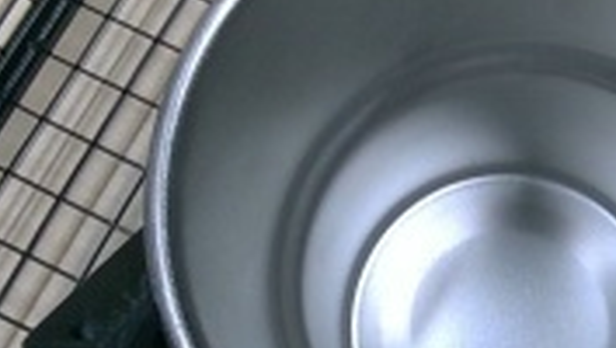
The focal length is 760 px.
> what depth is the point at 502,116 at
around 101 millimeters
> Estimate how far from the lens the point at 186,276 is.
around 67 millimeters
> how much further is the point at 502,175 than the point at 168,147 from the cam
around 41 millimeters
